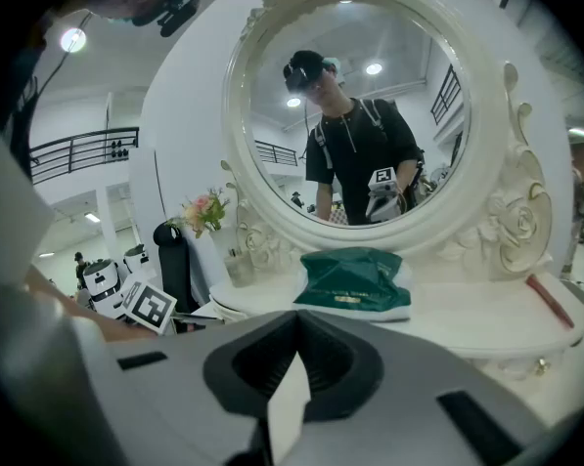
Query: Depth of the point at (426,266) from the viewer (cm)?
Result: The point at (426,266) sits about 17.2 cm away.
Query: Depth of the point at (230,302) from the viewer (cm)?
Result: The point at (230,302) sits about 28.6 cm away.
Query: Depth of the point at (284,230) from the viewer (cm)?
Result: The point at (284,230) sits about 30.0 cm away.
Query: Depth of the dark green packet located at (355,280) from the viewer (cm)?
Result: The dark green packet located at (355,280) sits about 16.8 cm away.
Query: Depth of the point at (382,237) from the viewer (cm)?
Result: The point at (382,237) sits about 19.5 cm away.
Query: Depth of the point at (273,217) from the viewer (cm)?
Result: The point at (273,217) sits about 30.5 cm away.
